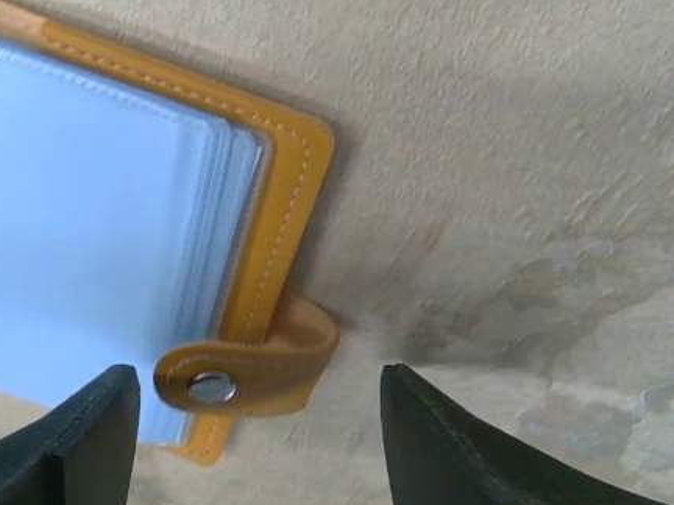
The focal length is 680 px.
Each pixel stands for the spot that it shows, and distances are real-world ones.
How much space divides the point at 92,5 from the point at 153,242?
4.6 cm

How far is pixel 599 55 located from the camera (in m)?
0.12

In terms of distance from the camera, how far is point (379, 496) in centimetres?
18.4

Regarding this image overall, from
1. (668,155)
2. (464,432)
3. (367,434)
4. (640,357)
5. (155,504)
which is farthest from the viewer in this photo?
(155,504)

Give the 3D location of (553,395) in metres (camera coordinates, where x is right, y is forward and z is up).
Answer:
(0.049, 0.157, -0.033)

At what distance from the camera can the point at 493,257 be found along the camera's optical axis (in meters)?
0.14

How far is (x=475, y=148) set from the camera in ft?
0.43

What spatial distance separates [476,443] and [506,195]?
5.4 centimetres

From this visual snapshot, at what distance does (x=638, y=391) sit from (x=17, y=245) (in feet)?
0.46

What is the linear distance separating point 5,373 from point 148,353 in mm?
44

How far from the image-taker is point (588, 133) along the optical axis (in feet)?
0.41

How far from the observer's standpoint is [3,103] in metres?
0.12

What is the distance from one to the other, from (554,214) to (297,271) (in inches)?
2.10

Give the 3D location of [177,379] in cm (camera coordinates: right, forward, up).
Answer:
(-3.3, 13.7, -2.6)

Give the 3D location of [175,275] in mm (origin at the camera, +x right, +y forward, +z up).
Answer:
(-34, 140, -5)

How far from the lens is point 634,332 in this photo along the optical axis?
0.478 ft

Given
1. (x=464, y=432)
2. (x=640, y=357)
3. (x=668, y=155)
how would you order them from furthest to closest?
(x=640, y=357) > (x=668, y=155) > (x=464, y=432)

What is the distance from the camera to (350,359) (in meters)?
0.16

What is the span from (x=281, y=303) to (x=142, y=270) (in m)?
0.03

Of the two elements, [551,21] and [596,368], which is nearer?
[551,21]

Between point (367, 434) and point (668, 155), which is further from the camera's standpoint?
point (367, 434)

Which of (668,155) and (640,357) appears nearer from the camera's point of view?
(668,155)

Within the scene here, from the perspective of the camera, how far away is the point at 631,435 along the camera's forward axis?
0.525 ft
